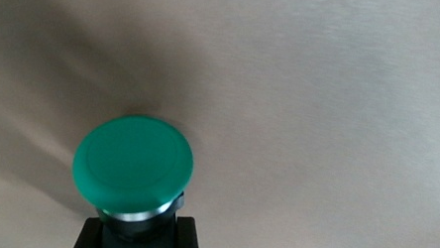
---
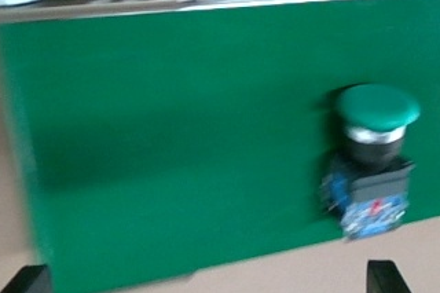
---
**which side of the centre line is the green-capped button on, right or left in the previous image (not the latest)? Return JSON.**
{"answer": "left"}

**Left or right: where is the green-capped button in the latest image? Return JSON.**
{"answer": "right"}

